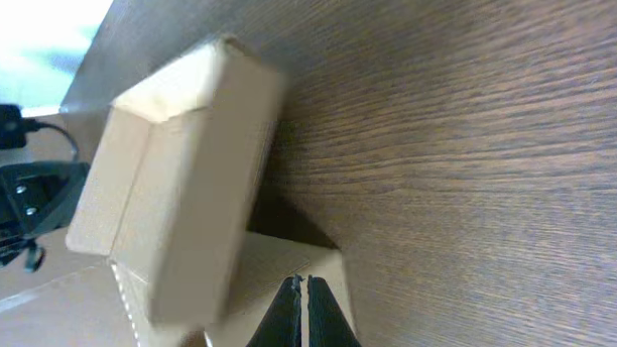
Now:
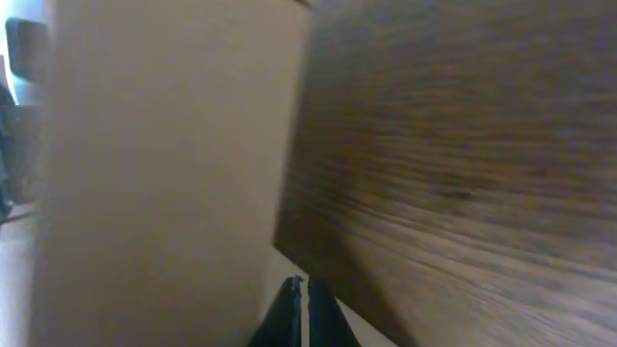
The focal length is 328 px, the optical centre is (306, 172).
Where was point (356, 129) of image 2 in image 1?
[279, 121]
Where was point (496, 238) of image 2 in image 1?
[361, 162]
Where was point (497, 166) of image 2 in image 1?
[351, 121]
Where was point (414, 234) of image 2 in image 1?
[324, 177]
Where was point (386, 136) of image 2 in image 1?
[296, 121]
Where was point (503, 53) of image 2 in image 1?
[339, 61]
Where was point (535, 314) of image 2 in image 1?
[386, 198]
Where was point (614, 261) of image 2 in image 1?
[404, 154]
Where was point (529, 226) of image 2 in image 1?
[372, 149]
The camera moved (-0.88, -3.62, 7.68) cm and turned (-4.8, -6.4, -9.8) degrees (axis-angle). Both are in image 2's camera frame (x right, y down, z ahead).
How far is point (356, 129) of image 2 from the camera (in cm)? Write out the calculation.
Same point in image 1: (279, 121)
Lens distortion: small
Corrected for the turn = (279, 121) rotated by (4.8, 6.4, 9.8) degrees = (327, 92)
Parallax in y = 92 - 129 = -37 px
Pixels from centre = 92 - 172 = -80 px
Depth = (focal length × move down - pixels from centre × move ahead) / parallax = (328 × (-3.62) - (-80) × 7.68) / (-37) = (-1187.36 - (-614.4)) / (-37) = -572.96 / (-37) = 15.5 cm
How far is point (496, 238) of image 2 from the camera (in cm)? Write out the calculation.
Same point in image 1: (361, 162)
Lens distortion: small
Corrected for the turn = (361, 162) rotated by (4.8, 6.4, 9.8) degrees = (403, 147)
Parallax in x = 403 - 496 = -93 px
Pixels from centre = 403 - 306 = 97 px
Depth = (focal length × move right - pixels from centre × move ahead) / parallax = (328 × (-0.88) - 97 × 7.68) / (-93) = (-288.64 - 744.96) / (-93) = -1033.6 / (-93) = 11.1 cm
